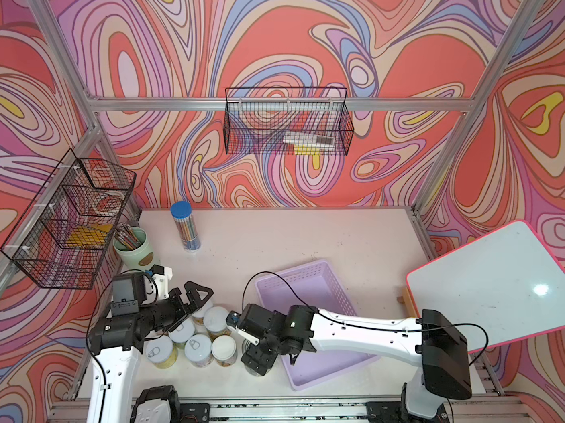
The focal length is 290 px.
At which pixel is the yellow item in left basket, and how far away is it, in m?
(90, 236), 0.727 m
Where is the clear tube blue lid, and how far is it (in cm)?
(182, 211), 95.0 cm
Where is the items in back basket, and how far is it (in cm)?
(304, 143), 92.2 cm
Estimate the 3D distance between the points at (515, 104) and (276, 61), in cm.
66.0
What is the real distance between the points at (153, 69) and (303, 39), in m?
0.434
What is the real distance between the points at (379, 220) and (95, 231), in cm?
106.4
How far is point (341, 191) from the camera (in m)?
1.209
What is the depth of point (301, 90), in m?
0.907
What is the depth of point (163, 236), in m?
1.185
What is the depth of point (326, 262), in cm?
96.9
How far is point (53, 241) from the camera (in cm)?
73.1
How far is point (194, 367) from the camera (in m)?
0.828
